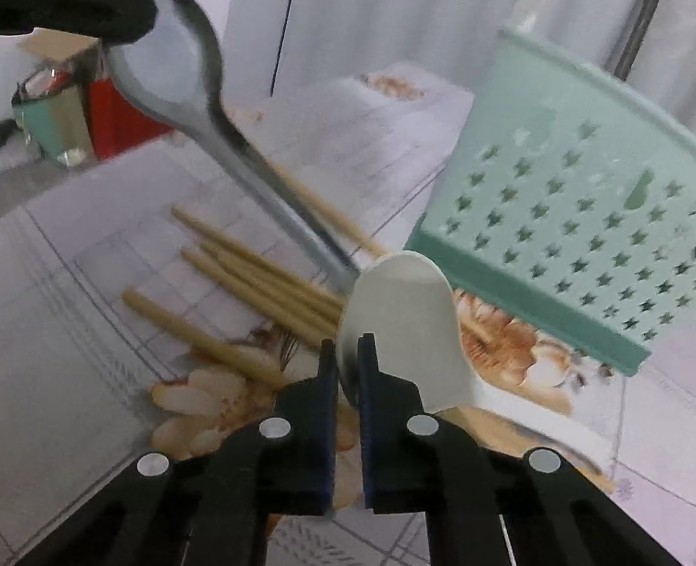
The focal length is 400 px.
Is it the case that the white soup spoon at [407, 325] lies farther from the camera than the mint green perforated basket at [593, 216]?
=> No.
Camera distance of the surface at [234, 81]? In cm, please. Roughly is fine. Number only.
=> 109
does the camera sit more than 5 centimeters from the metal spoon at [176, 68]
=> Yes.
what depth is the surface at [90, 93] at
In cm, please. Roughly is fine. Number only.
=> 81
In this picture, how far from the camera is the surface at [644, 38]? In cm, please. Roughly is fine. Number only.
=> 60
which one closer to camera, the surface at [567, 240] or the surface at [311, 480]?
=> surface at [311, 480]
